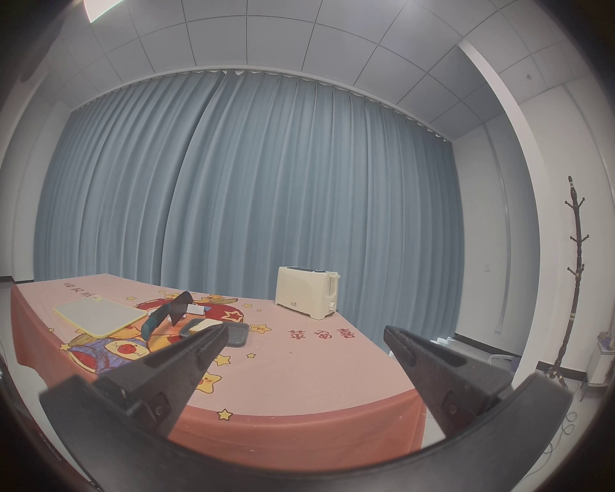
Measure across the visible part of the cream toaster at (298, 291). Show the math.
Real size ≈ 23.8 cm
Opposite edges: (276, 289), (337, 297)
Size in pixels = √((337 − 276)² + (297 − 289)²) = 62 px
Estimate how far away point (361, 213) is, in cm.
138.0
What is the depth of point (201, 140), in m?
1.100
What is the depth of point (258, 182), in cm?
120.4
